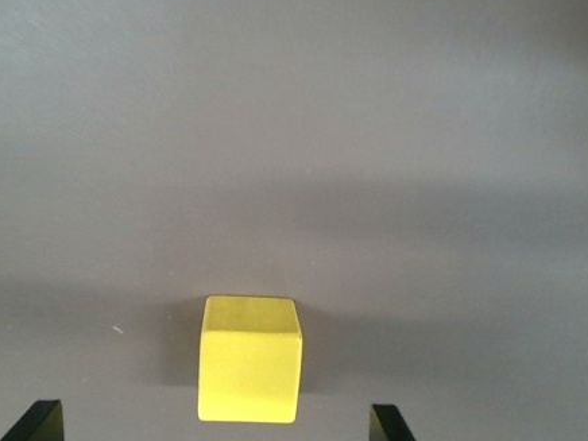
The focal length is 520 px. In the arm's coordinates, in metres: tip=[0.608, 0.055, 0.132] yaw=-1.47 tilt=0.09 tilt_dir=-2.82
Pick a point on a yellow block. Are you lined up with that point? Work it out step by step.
Yellow block: at (250, 333)
Going straight down, the gripper lands at: (229, 284)
Error right in the picture ≈ 0.011 m
Error up in the picture ≈ -0.010 m
Picture right, in the arm's axes = (cos(yaw), sin(yaw)) = (cos(-1.47), sin(-1.47)) = (0.101, -0.995)
Picture up, in the arm's axes = (-sin(yaw), cos(yaw)) = (0.995, 0.101)
Move = error right × picture right + error up × picture up = 0.011 × (0.101, -0.995) + (-0.010) × (0.995, 0.101) = (-0.009, -0.012) m
Target = tip + move = (0.608, 0.055) + (-0.009, -0.012) = (0.599, 0.043) m
Distance to move = √((-0.009)² + (-0.012)²) = 0.015 m
Lined up (within 0.02 m)? 0.015 < 0.02, so yes
